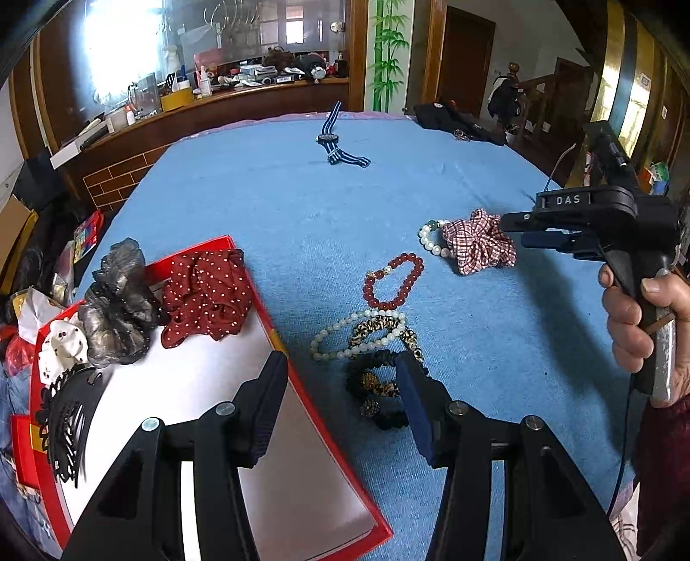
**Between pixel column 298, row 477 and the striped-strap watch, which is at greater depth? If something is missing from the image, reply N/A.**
the striped-strap watch

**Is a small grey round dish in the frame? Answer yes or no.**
no

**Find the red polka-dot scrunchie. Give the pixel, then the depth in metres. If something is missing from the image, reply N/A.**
column 207, row 294, 0.169m

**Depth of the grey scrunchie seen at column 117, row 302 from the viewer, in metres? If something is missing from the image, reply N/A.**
0.148m

